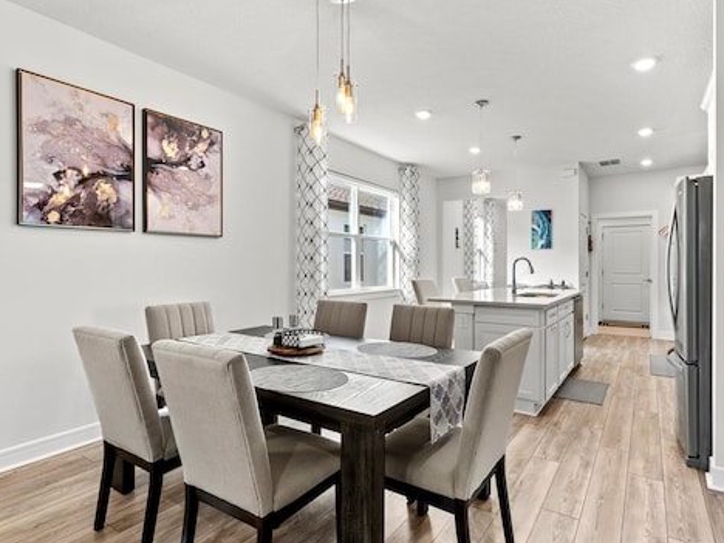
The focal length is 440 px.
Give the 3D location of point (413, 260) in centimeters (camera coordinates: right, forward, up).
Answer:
(76, 622, 15)

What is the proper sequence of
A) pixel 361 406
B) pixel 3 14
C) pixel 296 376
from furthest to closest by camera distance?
pixel 3 14, pixel 296 376, pixel 361 406

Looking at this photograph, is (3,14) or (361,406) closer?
(361,406)

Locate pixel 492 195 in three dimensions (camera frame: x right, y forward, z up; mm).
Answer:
(2069, 6756, 1189)

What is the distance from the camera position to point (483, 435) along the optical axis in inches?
58.6

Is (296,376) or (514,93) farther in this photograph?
(514,93)

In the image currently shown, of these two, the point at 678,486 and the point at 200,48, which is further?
the point at 200,48

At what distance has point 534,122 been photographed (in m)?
4.32

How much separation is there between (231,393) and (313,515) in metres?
1.09

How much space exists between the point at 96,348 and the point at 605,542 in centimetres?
224

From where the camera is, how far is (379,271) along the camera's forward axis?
612cm

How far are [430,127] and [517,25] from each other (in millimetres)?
2056

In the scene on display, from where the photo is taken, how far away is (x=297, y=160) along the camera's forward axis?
14.6ft

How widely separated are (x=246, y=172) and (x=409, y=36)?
1935 millimetres

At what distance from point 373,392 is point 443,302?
2.37 meters

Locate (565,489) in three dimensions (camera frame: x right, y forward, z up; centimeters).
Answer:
(108, 224, -115)

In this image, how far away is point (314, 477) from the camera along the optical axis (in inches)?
63.7

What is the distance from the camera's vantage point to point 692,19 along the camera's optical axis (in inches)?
94.3

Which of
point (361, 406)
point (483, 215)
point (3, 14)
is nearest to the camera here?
point (361, 406)

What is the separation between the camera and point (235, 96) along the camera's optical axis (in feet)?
12.9

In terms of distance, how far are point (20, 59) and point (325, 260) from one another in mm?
2713

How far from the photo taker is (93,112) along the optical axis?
3.03 meters

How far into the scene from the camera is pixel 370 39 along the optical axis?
9.24ft
